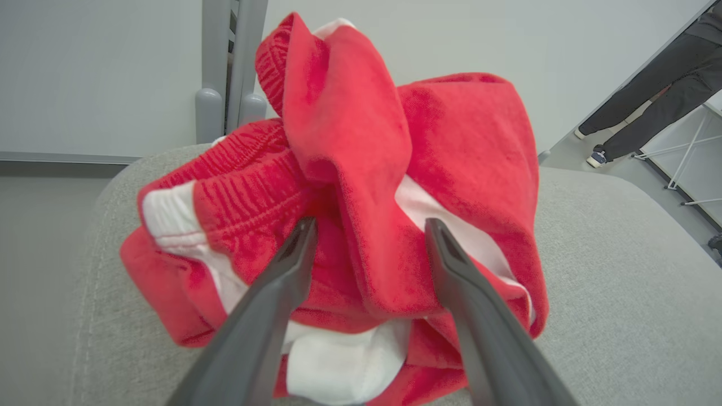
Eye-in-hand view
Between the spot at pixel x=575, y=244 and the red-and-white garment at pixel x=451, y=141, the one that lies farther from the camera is the spot at pixel x=575, y=244.
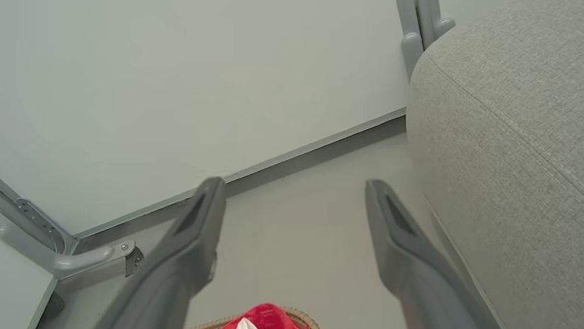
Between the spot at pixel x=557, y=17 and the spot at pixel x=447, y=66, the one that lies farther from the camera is the spot at pixel x=447, y=66.
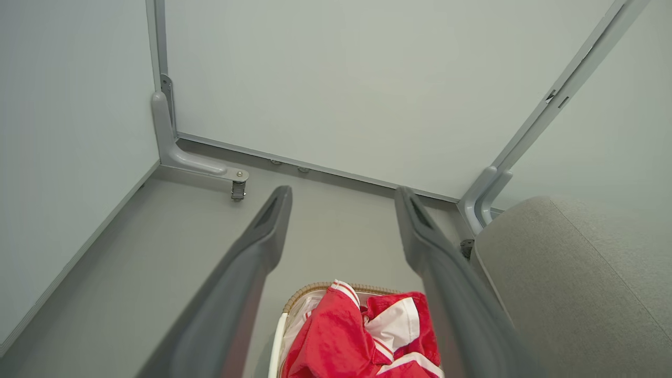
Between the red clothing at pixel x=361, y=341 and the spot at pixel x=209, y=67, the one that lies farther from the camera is the spot at pixel x=209, y=67.
